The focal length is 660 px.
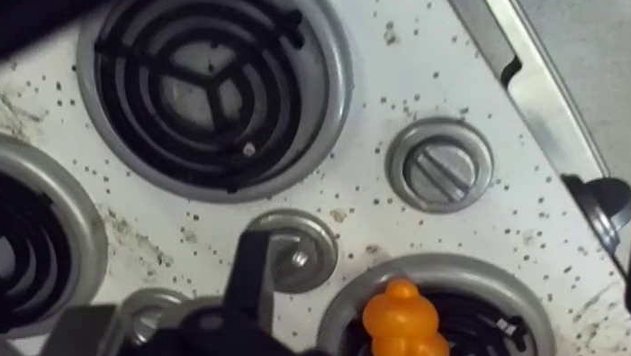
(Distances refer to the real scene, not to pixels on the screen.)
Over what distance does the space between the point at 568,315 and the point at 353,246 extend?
0.128m

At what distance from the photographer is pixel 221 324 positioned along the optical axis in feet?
0.361

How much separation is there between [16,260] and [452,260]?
0.240 meters

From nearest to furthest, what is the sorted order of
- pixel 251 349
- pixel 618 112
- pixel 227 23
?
pixel 251 349 → pixel 227 23 → pixel 618 112

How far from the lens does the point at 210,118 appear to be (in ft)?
1.119

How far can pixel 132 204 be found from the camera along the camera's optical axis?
367 mm

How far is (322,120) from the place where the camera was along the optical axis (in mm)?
331

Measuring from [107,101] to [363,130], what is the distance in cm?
13.1

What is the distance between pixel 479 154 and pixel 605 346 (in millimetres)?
142

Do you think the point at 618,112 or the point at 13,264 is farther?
the point at 618,112

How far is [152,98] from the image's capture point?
337 millimetres

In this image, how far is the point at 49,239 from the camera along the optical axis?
0.368 metres

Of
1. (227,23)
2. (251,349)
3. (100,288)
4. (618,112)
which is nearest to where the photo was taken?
(251,349)

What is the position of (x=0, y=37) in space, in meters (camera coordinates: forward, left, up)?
(0.337, 0.157, 0.070)

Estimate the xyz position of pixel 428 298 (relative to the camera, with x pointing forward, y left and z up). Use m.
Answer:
(0.358, -0.062, -0.066)

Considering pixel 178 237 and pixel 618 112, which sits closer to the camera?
pixel 178 237

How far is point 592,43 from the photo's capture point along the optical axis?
2.915ft

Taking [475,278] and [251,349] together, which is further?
[475,278]

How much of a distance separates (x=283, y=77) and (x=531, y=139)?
0.128 m

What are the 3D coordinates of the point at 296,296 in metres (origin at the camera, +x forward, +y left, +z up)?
(0.381, 0.011, -0.068)

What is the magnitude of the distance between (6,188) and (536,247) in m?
0.285

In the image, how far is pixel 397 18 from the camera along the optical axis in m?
0.314

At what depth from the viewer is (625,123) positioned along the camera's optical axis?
3.042 ft
